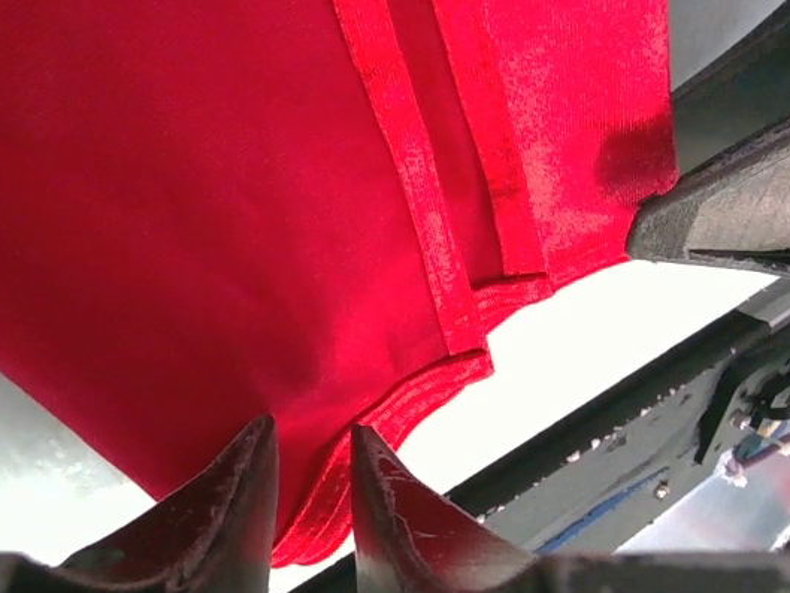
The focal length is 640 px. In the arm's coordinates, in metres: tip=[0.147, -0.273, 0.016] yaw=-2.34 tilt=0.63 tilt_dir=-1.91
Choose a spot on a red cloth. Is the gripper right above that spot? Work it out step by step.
Red cloth: at (223, 205)
Spot straight below the gripper: (298, 429)
Offset right in the picture ~ -0.013 m
Offset up in the picture ~ 0.057 m
Picture right, in the arm's axes = (cos(yaw), sin(yaw)) = (cos(-2.34), sin(-2.34)) = (-0.696, -0.718)
Picture up, in the arm's axes = (-sin(yaw), cos(yaw)) = (0.718, -0.696)
Move = offset right * picture right + offset up * picture up = -0.013 * (-0.696, -0.718) + 0.057 * (0.718, -0.696) = (0.050, -0.030) m
New position = tip + move = (0.147, -0.273) + (0.050, -0.030) = (0.197, -0.303) m
Distance to move = sqrt(0.050**2 + (-0.030)**2) = 0.058 m
Lined up (within 0.02 m)? 0.058 >= 0.02, so no
